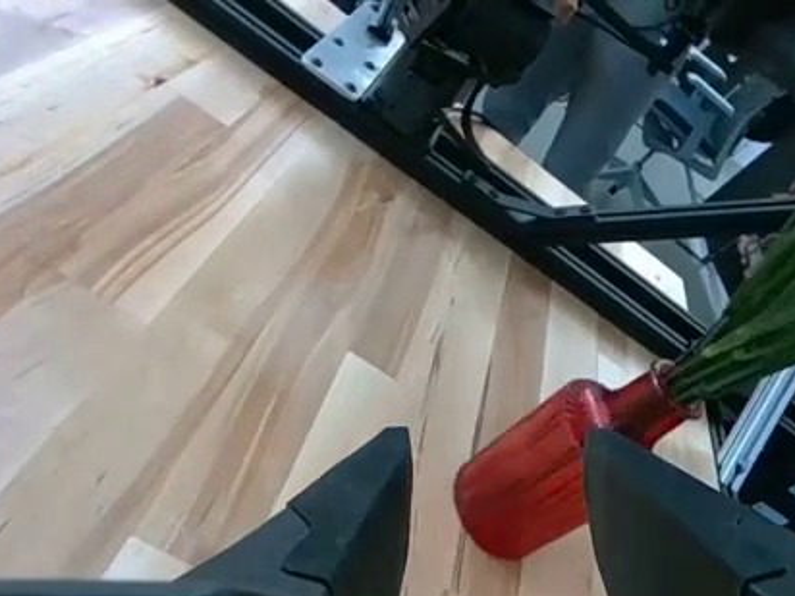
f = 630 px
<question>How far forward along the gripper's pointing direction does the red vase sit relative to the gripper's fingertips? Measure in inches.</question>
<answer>6.2 inches</answer>
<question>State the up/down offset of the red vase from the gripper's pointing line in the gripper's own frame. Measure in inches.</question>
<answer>Down by 3.8 inches</answer>
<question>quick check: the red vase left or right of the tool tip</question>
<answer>Right</answer>
